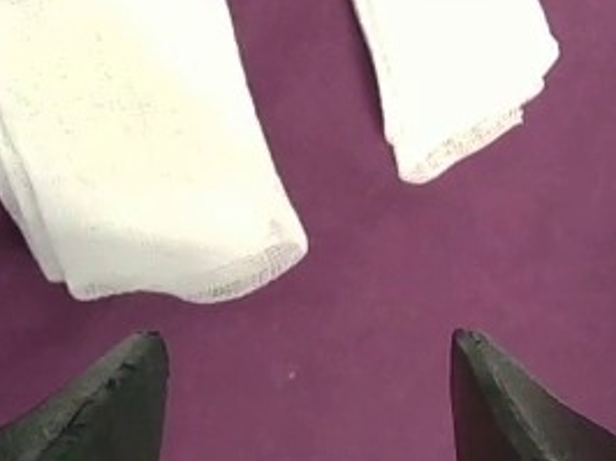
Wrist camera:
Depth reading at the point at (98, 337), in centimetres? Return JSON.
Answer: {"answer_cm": 18.8}
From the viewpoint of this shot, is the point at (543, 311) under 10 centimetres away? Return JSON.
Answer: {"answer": false}
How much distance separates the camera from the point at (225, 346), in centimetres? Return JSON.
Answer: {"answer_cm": 20.6}
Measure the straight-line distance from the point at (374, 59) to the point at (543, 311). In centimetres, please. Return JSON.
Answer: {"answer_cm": 10.3}
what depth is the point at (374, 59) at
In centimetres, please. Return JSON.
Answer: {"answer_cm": 20.3}
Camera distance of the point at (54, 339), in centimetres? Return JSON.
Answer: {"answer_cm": 18.4}
